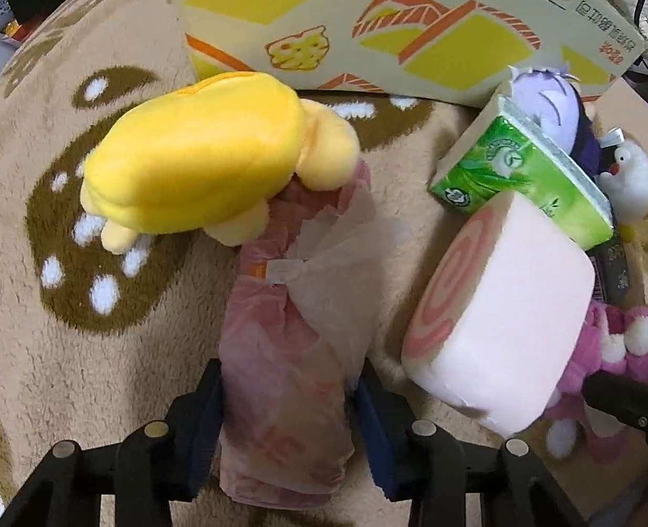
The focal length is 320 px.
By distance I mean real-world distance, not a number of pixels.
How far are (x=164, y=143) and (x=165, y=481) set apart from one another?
0.095 m

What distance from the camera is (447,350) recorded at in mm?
87

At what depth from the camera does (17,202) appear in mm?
123

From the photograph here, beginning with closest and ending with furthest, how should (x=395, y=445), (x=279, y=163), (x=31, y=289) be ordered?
(x=395, y=445), (x=279, y=163), (x=31, y=289)

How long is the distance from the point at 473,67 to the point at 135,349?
21.1 cm

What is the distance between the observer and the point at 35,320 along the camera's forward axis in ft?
0.370

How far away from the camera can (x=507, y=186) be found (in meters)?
0.112

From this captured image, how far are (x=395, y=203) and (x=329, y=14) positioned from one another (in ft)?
0.294

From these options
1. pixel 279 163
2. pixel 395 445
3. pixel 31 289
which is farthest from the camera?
pixel 31 289

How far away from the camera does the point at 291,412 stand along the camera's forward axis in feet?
0.307

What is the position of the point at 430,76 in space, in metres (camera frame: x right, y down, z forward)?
(0.058, -0.098, 0.143)

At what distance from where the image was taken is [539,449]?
0.126 metres

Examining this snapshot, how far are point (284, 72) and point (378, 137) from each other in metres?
0.057

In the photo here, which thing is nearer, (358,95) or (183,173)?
(183,173)

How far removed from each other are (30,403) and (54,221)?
9.7 centimetres

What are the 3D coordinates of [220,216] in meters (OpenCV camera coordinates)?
(-0.031, -0.015, 0.094)

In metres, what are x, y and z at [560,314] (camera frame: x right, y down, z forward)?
(0.083, 0.016, 0.089)

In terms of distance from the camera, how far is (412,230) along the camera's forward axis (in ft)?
0.470

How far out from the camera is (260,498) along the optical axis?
0.090 meters

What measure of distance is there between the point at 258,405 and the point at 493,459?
0.240ft

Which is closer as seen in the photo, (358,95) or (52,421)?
(52,421)

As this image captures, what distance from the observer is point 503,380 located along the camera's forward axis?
8.5 centimetres

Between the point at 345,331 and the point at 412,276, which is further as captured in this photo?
the point at 412,276
